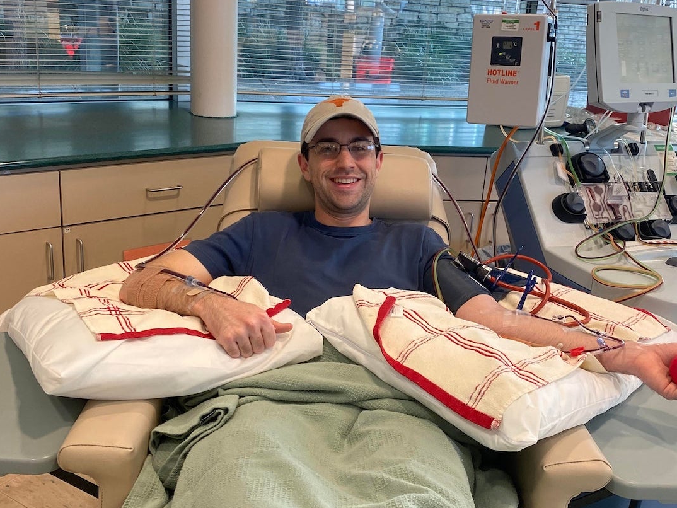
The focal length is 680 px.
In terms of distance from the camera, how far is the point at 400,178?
6.26 feet

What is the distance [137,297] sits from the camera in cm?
148

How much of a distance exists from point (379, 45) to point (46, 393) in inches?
107

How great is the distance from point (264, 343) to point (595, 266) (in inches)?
39.9

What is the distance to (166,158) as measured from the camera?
2366mm

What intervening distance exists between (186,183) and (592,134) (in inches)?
54.7

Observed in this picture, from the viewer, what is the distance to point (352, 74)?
3.51 meters

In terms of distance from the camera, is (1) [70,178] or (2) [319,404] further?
(1) [70,178]

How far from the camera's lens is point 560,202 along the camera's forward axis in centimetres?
203

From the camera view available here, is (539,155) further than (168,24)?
No

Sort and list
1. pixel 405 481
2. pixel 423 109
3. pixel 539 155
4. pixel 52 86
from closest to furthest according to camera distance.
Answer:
pixel 405 481 < pixel 539 155 < pixel 52 86 < pixel 423 109

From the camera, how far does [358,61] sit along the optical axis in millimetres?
3490

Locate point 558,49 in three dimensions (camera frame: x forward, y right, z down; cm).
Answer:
(361, 117, -109)

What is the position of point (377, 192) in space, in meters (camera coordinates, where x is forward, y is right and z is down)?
(1.90, 0.11, -0.17)

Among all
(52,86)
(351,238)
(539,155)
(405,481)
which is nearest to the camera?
(405,481)

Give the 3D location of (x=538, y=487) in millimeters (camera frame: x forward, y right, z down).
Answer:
(1157, 340, 398)

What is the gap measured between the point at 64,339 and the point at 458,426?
2.36ft

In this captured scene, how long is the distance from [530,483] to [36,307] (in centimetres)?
101

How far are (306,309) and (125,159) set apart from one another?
0.99m

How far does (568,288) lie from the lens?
1616 millimetres

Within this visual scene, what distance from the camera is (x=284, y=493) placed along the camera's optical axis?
1032 mm

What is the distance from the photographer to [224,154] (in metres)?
2.49

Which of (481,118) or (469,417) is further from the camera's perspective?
(481,118)
